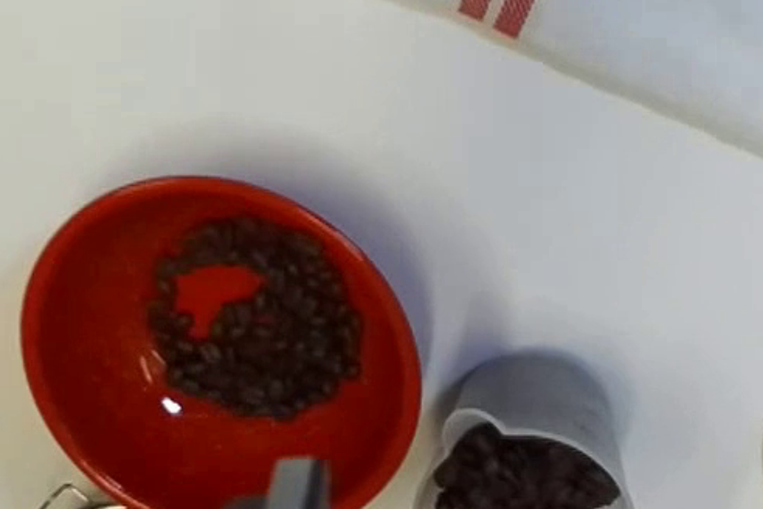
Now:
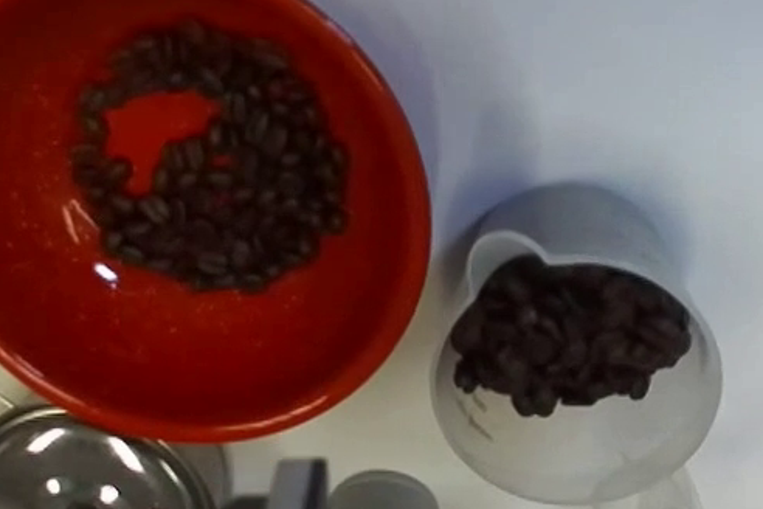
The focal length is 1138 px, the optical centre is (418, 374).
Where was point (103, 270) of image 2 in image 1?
[168, 403]
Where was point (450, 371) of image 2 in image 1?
[432, 501]
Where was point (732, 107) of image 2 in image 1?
[666, 302]
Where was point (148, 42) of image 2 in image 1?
[212, 231]
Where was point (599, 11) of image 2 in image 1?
[562, 226]
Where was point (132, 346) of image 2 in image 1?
[186, 460]
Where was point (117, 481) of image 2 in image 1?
out of view
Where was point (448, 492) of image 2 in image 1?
out of view
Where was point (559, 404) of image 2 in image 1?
out of view
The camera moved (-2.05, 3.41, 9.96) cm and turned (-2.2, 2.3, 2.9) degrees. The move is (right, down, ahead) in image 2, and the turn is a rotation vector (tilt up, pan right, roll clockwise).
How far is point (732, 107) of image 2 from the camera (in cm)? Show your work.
Same point in image 1: (666, 302)
Lens distortion: small
Without the rotation = (666, 302) rotated by (2.2, -2.3, -2.9) degrees = (614, 247)
Shift in y = 247 - 107 = 140 px
Pixels from centre = 247 - 374 = -127 px
Depth = (focal length * move down - pixels from centre * move ahead) / shift = (1138 * 3.41 - (-127) * 9.96) / 140 = (3880.58 - (-1264.92)) / 140 = 5145.5 / 140 = 36.8 cm
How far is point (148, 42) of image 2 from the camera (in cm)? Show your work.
Same point in image 1: (212, 231)
Lens distortion: small
Without the rotation = (212, 231) rotated by (2.2, -2.3, -2.9) degrees = (155, 197)
Shift in y = 197 - 42 = 155 px
Pixels from centre = 197 - 374 = -177 px
Depth = (focal length * move down - pixels from centre * move ahead) / shift = (1138 * 3.41 - (-177) * 9.96) / 155 = (3880.58 - (-1762.92)) / 155 = 5643.5 / 155 = 36.4 cm
